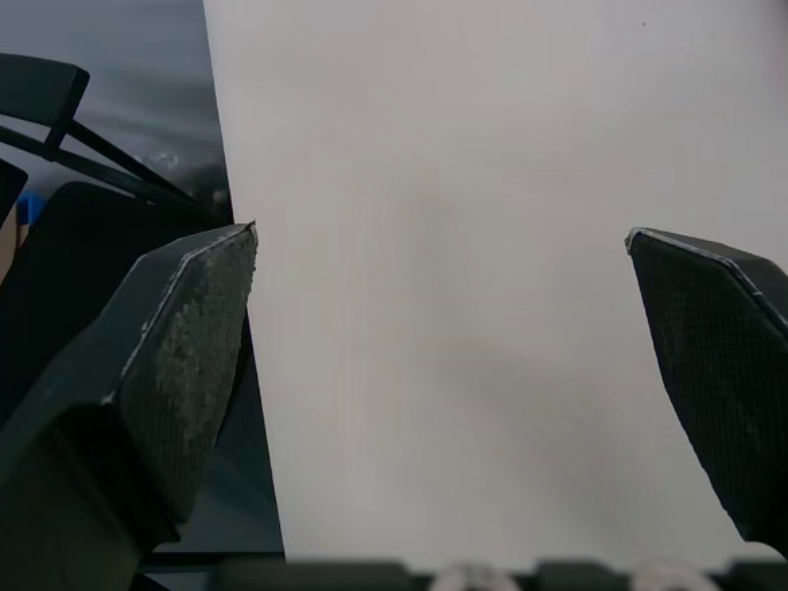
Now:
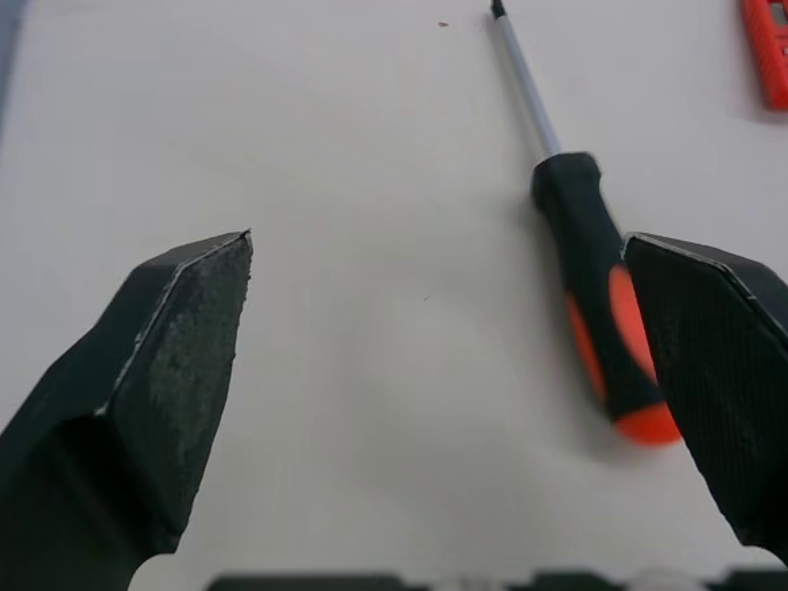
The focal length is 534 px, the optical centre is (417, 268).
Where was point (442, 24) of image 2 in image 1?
out of view
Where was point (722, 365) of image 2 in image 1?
on the gripper
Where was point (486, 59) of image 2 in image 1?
out of view
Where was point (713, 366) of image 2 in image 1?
on the gripper
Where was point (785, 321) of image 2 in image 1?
on the gripper
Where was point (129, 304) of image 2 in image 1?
on the gripper
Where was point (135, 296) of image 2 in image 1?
on the gripper
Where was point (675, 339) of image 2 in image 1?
on the gripper
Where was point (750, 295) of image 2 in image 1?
on the gripper
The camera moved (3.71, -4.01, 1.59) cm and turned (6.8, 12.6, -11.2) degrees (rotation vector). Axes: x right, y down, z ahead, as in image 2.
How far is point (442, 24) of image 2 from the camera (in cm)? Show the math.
Match in image 1: out of view, so can't triangulate
Depth ≈ 25.2 cm
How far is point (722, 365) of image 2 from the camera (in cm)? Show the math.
Match in image 1: it moves with the camera, so can't triangulate
Depth ≈ 7.0 cm
